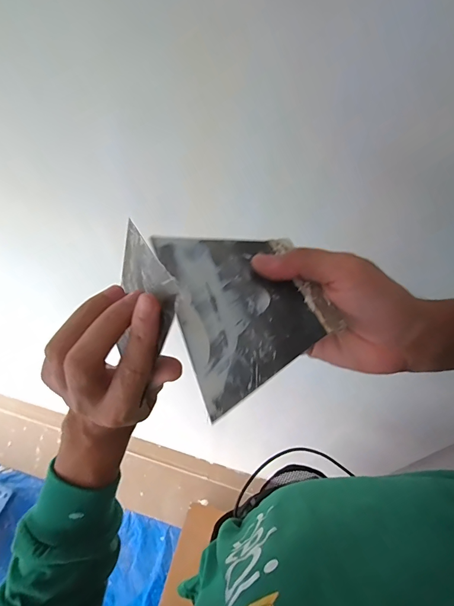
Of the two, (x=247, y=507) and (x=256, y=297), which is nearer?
(x=256, y=297)

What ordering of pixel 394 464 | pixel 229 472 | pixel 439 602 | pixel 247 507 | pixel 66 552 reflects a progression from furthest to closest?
1. pixel 229 472
2. pixel 394 464
3. pixel 247 507
4. pixel 66 552
5. pixel 439 602

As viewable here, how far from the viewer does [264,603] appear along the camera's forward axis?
0.247m

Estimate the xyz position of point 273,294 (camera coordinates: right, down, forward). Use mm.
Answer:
(32, -6, 237)

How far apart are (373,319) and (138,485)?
169.3cm

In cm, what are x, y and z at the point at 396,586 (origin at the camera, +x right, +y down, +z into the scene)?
(10.3, 17.2, 21.1)

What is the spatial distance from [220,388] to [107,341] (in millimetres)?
73

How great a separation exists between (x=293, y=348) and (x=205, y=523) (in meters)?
1.648

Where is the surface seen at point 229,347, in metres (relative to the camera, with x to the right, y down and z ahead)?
(0.002, 0.027, 0.211)

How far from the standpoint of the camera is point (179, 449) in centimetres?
172.2

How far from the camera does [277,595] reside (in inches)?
9.69

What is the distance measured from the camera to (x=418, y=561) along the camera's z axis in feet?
0.720

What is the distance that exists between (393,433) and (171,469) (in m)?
1.108

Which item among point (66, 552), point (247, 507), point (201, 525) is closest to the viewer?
point (66, 552)

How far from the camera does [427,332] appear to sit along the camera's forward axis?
23.3cm

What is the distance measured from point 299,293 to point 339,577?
0.627ft

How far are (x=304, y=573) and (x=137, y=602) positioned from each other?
1625mm

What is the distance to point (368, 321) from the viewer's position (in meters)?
0.226

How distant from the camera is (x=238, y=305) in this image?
0.756 ft

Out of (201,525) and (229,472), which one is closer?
(201,525)

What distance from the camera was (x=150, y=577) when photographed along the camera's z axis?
4.935 feet

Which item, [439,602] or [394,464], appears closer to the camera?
[439,602]

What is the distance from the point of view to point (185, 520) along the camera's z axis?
1553 mm
